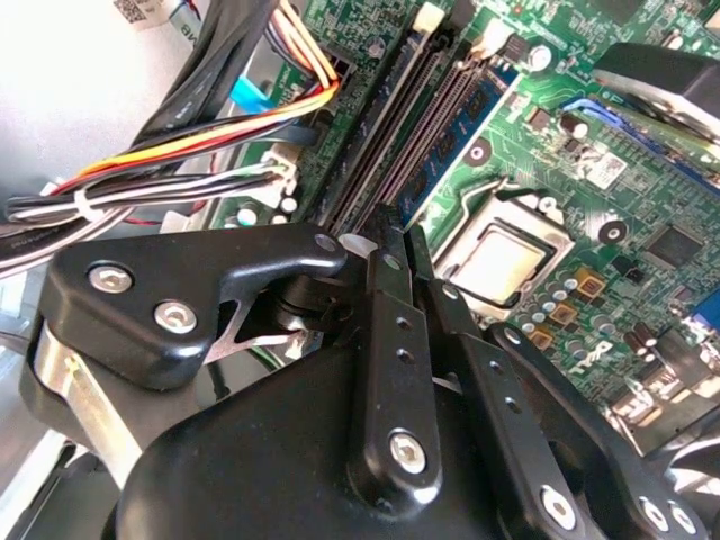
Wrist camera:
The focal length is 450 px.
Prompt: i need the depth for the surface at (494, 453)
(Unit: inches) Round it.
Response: 3 in

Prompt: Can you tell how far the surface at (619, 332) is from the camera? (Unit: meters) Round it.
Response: 0.23 m

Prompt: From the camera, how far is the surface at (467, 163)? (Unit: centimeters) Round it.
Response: 18 cm

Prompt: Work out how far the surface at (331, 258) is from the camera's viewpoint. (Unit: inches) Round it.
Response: 5 in

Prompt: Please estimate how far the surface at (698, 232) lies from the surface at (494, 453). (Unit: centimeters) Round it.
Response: 18 cm

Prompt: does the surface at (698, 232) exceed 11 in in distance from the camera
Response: no

